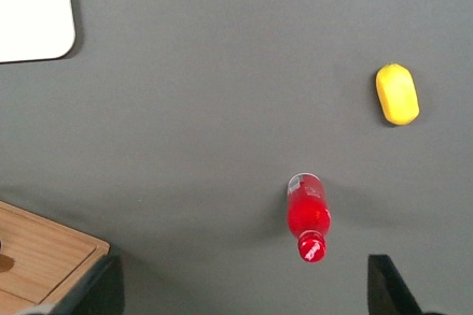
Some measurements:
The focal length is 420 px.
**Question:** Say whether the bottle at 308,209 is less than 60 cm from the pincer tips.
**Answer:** Yep

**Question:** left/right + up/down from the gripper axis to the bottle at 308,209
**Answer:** Right: 5.6 cm / down: 9.1 cm

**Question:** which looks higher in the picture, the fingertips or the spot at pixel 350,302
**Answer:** The fingertips

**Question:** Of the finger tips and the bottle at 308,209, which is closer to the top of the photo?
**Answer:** The bottle at 308,209

